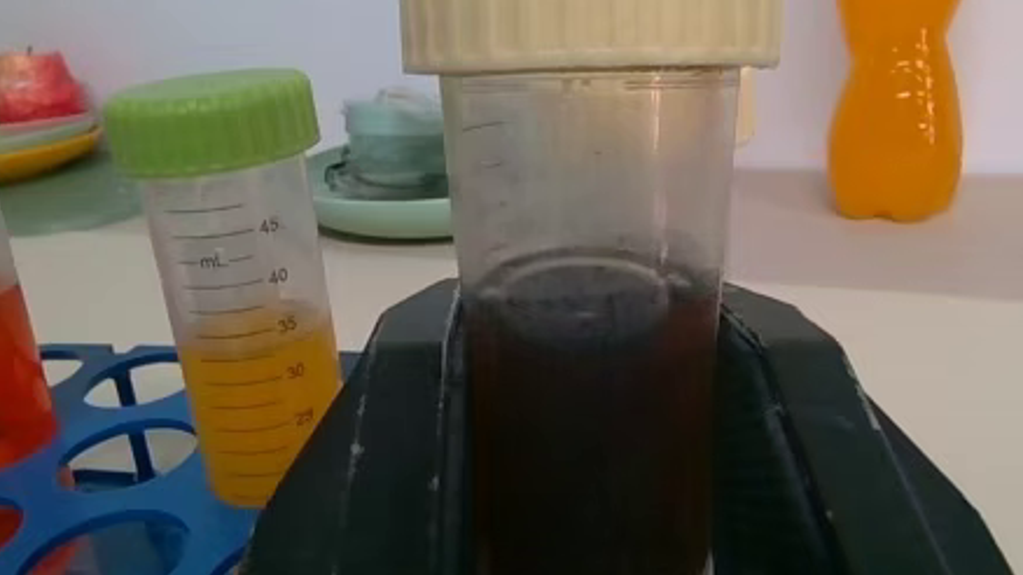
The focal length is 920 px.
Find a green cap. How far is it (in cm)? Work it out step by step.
Position in the image: (223, 120)
Edges: (107, 139), (313, 105)
Span in pixels = √((313 − 107)² + (139 − 105)²) = 209 px
True span ≈ 3.2 cm
Distance from the camera = focal length × true span / span in pixels = 920 × 3.2 / 209 = 14.1 cm
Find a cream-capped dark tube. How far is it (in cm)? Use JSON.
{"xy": [589, 33], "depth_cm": 7.0}
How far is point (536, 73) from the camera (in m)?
0.072
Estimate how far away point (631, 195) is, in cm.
7.4
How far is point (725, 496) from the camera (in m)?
0.081
